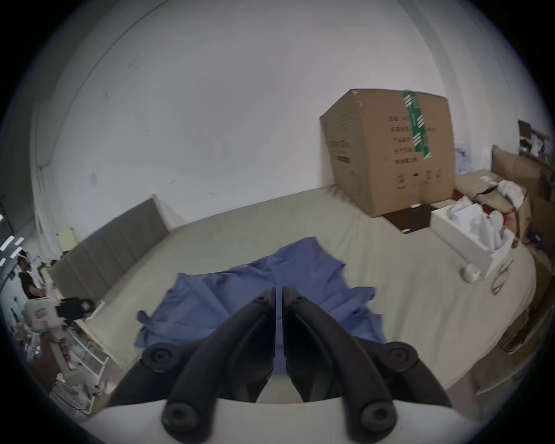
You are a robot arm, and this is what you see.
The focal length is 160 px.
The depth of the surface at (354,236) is 20 inches.
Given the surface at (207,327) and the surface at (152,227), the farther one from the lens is the surface at (152,227).
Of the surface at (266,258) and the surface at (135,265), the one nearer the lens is the surface at (266,258).
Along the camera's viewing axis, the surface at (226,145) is 42 inches out.
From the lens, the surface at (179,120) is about 38 inches away.
